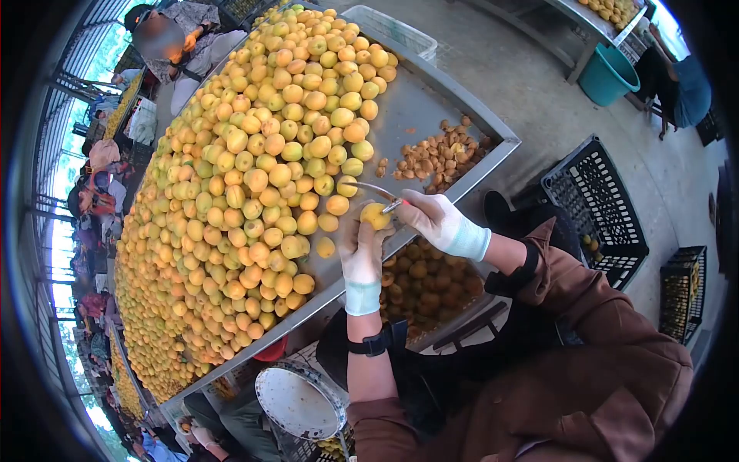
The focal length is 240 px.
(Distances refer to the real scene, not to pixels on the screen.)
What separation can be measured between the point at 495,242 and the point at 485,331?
561 millimetres

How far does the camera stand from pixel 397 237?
0.407 meters

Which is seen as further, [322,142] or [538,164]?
[538,164]

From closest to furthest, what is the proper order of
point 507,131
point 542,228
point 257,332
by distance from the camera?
point 542,228
point 507,131
point 257,332

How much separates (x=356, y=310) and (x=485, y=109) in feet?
1.425

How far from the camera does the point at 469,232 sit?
0.297 m

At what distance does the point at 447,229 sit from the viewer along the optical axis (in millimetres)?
294

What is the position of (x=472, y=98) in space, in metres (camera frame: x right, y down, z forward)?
(0.196, -0.242, 0.401)

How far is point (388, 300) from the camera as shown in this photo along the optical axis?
2.072 feet

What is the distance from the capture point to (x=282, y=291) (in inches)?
17.17

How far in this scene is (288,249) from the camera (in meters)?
0.425

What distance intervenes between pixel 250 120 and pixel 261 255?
274mm

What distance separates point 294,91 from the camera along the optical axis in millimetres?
428

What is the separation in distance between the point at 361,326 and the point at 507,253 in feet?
0.785

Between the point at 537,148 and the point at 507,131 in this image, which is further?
the point at 537,148

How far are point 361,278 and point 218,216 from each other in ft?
1.067

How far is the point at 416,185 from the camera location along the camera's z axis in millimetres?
458

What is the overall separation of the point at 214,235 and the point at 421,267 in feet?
1.693

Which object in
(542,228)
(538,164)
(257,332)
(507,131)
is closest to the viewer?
(542,228)

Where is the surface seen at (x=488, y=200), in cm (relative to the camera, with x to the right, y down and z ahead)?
(40.1, -6.6, 76.7)

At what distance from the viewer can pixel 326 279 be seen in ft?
1.684

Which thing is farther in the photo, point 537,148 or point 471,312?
point 537,148

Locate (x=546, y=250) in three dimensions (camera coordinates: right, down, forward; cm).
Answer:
(25.4, 4.6, 28.1)
